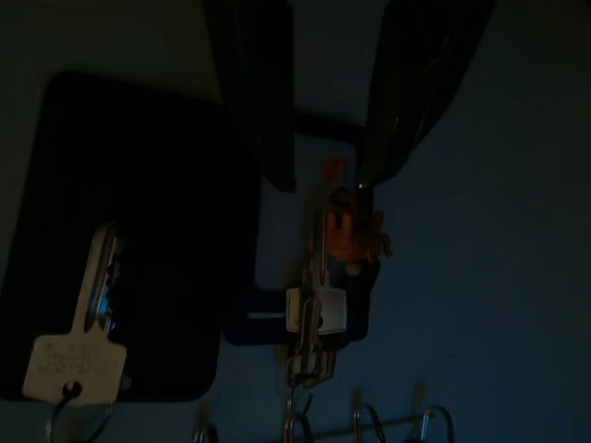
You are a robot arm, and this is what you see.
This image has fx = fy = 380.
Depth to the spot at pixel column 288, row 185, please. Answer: About 11.0 centimeters.
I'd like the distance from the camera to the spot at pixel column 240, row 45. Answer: The spot at pixel column 240, row 45 sits about 6.9 centimeters away.
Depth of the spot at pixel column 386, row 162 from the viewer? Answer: About 9.4 centimeters.
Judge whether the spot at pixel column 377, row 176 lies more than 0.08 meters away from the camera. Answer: Yep.
